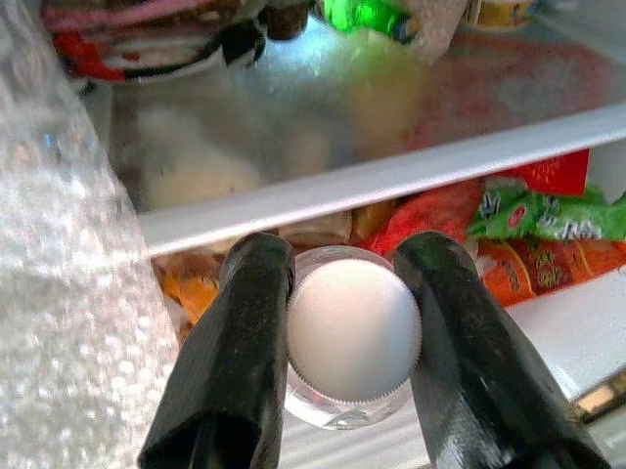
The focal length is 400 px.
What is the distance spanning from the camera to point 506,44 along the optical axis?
43.4cm

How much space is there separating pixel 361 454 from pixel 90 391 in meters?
0.561

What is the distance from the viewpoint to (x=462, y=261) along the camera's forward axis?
8.3cm

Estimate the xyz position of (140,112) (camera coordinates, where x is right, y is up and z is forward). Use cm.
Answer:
(-16.0, 11.4, 36.0)

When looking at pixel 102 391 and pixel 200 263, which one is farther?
pixel 200 263

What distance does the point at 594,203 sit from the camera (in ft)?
1.278

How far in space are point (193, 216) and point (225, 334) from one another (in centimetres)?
20.7

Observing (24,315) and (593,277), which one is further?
(593,277)

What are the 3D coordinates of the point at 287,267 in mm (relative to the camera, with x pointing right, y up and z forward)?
(-6, -7, 84)

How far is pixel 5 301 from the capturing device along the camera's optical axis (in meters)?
0.100

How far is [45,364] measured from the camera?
10.9 centimetres

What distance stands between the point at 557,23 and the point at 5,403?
0.589 m

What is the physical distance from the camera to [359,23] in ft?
1.436

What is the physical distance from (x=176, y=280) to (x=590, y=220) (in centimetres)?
41.2

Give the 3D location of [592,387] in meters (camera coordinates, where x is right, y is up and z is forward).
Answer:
(0.418, -0.227, 0.586)

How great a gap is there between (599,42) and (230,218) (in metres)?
0.449

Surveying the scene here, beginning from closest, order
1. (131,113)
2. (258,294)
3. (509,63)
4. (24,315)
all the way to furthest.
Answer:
(258,294) < (24,315) < (131,113) < (509,63)

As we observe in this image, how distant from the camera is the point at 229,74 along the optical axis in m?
0.403

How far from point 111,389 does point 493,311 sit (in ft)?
0.374

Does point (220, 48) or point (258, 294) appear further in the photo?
point (220, 48)

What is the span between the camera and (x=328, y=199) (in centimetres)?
26.6

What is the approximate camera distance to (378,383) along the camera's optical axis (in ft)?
0.246

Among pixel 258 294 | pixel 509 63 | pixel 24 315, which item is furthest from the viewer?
pixel 509 63
